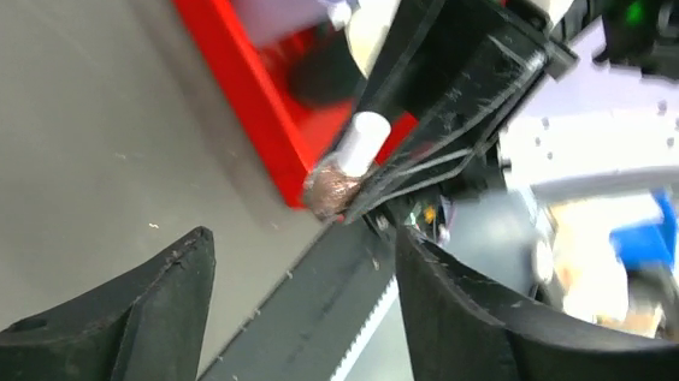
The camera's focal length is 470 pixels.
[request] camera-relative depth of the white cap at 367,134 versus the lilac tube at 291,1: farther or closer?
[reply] Closer
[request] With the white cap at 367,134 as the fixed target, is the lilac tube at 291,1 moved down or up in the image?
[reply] Down
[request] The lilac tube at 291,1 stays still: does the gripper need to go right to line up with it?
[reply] No
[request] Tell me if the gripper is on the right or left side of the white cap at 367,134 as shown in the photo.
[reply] Left
